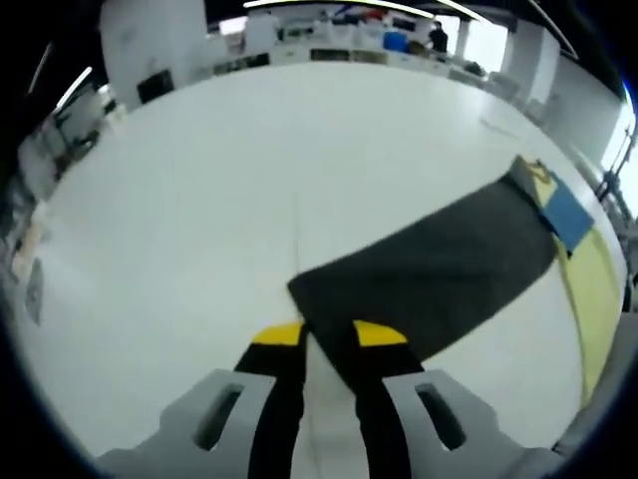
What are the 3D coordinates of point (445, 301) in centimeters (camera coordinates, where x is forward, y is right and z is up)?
(12.8, 8.4, -4.8)

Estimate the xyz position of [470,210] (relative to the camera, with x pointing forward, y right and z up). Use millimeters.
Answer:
(181, 148, 24)

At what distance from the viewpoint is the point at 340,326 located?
12.0 centimetres

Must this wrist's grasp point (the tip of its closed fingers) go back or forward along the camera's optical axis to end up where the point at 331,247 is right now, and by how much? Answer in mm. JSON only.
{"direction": "forward", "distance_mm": 32}

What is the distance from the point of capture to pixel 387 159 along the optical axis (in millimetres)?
226

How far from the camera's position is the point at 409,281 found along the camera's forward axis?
0.137 m

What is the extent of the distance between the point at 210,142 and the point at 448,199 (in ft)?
1.036

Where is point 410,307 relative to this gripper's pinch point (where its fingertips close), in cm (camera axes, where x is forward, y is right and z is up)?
(0.2, 5.8, 0.1)

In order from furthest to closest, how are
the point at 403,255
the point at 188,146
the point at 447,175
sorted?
the point at 188,146, the point at 447,175, the point at 403,255

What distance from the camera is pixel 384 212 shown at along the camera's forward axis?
17.8 cm

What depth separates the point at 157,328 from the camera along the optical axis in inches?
4.35

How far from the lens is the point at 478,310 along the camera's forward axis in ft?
0.401

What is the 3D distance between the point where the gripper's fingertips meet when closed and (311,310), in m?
0.007

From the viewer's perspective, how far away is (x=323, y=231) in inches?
6.50

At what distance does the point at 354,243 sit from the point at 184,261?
139mm

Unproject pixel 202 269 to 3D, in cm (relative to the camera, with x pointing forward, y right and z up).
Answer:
(14.3, -9.5, -2.8)

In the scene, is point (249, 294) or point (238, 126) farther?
point (238, 126)

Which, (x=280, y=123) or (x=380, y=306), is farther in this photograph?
(x=280, y=123)

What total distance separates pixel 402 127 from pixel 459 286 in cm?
25.1

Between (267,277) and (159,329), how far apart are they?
100mm

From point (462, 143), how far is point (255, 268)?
346mm

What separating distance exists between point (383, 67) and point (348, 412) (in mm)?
976

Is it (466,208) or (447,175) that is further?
(447,175)

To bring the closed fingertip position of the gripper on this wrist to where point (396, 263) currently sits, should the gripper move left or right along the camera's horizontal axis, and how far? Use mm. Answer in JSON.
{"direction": "right", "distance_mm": 53}

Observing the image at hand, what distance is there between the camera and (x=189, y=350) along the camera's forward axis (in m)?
0.106

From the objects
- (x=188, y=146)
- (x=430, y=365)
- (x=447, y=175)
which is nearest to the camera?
(x=430, y=365)

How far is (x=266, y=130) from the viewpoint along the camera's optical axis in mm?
267
